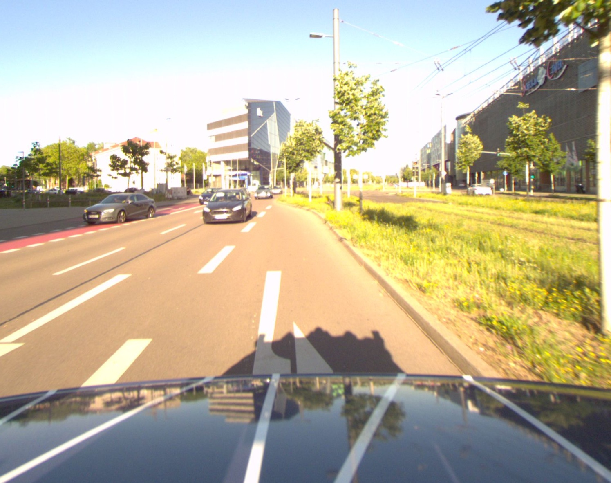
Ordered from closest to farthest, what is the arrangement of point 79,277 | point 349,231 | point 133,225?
point 79,277 → point 349,231 → point 133,225

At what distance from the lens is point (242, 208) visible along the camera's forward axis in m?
15.3

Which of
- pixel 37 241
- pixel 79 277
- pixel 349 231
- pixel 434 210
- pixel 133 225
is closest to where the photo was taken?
pixel 79 277

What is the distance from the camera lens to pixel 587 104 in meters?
52.0

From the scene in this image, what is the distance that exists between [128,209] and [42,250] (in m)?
7.32

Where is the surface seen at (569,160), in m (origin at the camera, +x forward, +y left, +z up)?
(53.48, -36.24, 11.40)

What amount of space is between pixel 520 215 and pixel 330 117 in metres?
11.1

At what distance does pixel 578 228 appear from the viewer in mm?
14094

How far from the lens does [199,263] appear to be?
821 centimetres

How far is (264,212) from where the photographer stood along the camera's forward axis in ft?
70.7

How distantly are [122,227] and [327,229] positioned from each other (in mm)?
9591

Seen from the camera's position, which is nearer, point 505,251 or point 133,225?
point 505,251

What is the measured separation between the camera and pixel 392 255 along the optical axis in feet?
26.0

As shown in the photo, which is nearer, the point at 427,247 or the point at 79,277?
the point at 79,277

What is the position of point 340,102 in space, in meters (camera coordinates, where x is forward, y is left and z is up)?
(13.75, -1.29, 5.30)

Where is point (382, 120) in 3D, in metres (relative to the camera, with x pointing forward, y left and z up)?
(13.67, -2.83, 4.52)

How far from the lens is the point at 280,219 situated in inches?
696

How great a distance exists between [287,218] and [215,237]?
622 centimetres

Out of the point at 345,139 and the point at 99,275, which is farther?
the point at 345,139

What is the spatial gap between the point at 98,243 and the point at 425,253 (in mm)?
9677

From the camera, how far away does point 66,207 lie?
27.3m

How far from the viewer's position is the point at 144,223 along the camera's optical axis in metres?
17.5

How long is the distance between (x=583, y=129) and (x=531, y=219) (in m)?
47.2
